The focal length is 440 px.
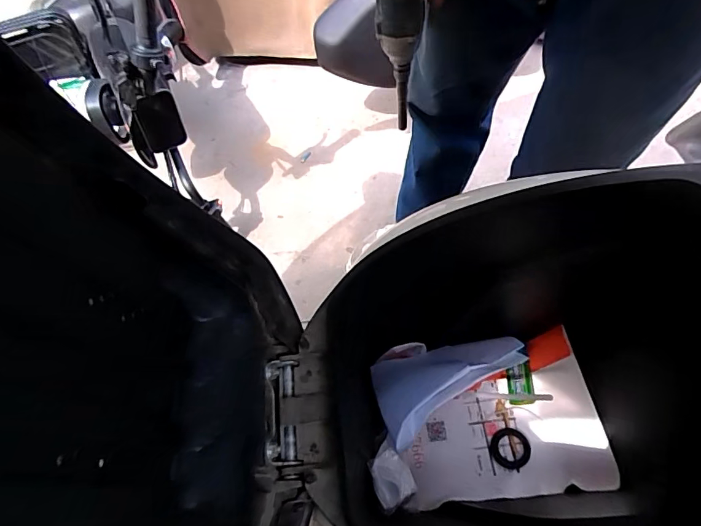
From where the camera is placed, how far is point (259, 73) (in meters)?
1.425

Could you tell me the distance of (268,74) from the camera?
56.37 inches

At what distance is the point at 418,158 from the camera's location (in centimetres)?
83.6

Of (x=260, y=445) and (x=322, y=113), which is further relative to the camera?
(x=322, y=113)

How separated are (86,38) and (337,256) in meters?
0.812

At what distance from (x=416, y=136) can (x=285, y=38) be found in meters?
0.737

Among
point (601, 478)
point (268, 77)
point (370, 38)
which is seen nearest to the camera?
point (601, 478)

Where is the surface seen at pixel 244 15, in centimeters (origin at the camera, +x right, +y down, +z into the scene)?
(-30.8, -71.9, 128.7)

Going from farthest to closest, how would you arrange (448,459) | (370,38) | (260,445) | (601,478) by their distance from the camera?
(370,38), (448,459), (601,478), (260,445)

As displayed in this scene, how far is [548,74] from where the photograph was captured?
0.572 metres

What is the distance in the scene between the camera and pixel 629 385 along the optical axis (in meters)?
0.462

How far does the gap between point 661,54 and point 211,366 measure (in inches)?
20.52

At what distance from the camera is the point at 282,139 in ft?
4.227

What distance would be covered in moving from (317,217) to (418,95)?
0.513 meters

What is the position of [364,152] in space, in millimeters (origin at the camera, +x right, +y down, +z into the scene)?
(38, -316, 1262)

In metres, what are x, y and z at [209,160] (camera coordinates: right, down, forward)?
(-0.406, -0.297, 1.281)

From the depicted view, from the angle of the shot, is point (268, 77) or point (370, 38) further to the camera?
point (268, 77)

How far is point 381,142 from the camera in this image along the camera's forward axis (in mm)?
1265

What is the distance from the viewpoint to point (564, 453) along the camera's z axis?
1.716 ft

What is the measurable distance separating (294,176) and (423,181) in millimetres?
493

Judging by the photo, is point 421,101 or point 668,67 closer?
point 668,67

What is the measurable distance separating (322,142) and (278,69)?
0.358 metres

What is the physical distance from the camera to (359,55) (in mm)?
1076
